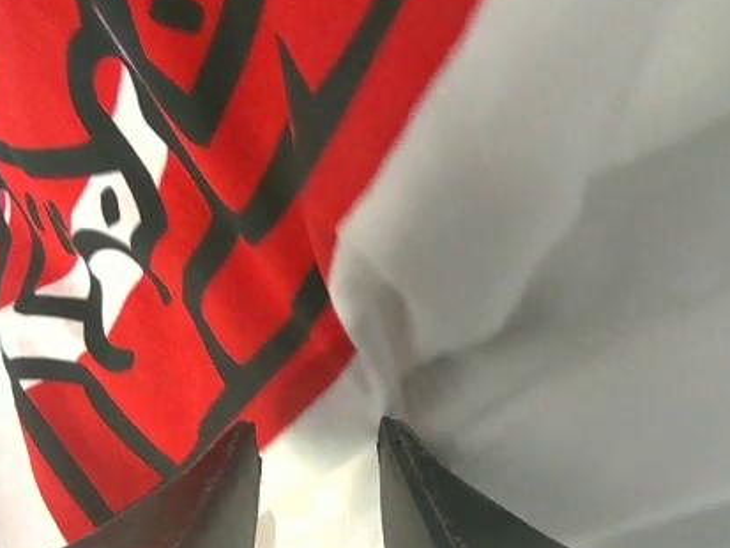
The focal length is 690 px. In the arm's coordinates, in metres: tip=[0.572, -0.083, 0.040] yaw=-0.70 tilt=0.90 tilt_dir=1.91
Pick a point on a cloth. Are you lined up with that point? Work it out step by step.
Cloth: at (525, 190)
Going straight down, the gripper lands at: (334, 423)
Gap right in the image ≈ 0.038 m
Gap up in the image ≈ 0.058 m
Image right, in the arm's axes = (cos(yaw), sin(yaw)) = (cos(-0.70), sin(-0.70)) = (0.765, -0.644)
Image up, in the arm's axes = (-sin(yaw), cos(yaw)) = (0.644, 0.765)
Move = gap right × image right + gap up × image up = 0.038 × (0.765, -0.644) + 0.058 × (0.644, 0.765) = (0.066, 0.020) m
Goal = tip + move = (0.572, -0.083) + (0.066, 0.020) = (0.638, -0.063) m
Length of the move = √(0.066² + 0.020²) = 0.069 m
Lined up (within 0.02 m)? 0.069 ≥ 0.02, so no
